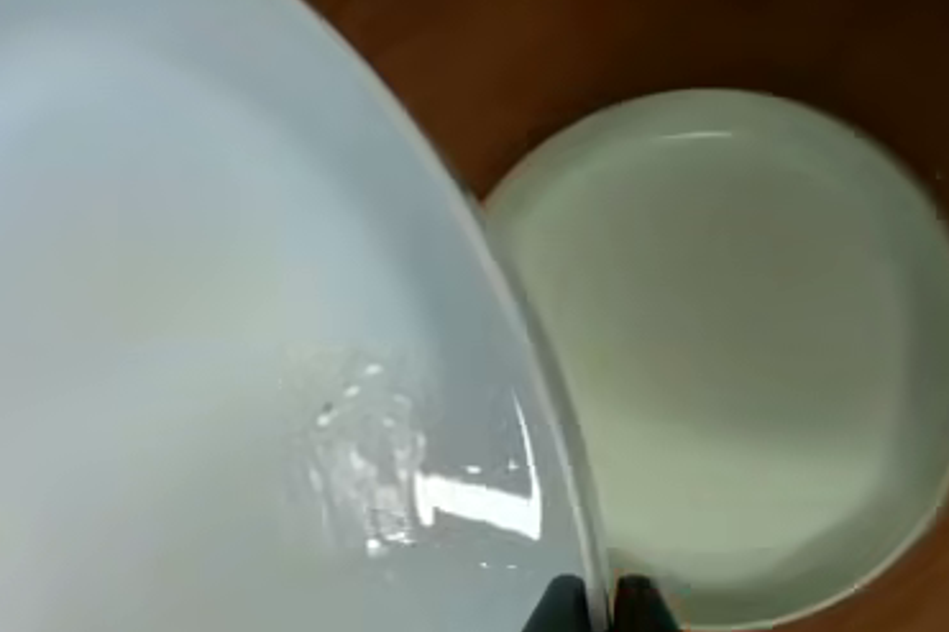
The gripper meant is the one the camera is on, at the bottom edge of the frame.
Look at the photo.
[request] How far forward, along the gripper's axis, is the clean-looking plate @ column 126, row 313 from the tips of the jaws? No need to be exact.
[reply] 2 inches.
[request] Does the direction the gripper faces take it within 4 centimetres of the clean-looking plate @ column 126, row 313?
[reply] Nope.
